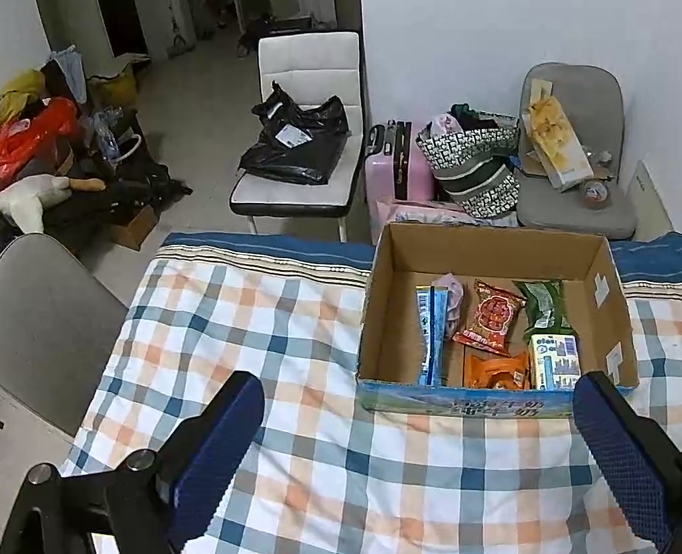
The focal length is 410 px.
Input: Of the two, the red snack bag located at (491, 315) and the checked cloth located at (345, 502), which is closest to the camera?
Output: The checked cloth.
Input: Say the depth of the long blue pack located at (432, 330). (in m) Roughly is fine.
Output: 0.52 metres.
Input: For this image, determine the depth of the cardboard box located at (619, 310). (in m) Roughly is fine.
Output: 0.45 metres.
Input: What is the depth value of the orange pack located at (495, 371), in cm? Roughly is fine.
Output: 48 centimetres.
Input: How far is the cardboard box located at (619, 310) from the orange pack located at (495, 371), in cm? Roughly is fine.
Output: 19 centimetres.
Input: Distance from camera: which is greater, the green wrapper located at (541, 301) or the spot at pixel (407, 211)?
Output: The spot at pixel (407, 211).
